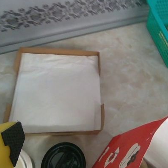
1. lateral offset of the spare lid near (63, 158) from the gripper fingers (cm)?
9 centimetres to the left, roughly.
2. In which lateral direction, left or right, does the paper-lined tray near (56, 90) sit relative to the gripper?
The paper-lined tray near (56, 90)? left.
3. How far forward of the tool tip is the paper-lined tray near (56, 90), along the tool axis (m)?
I'd say 0.28 metres.
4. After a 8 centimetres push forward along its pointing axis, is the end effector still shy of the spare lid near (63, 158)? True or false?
true
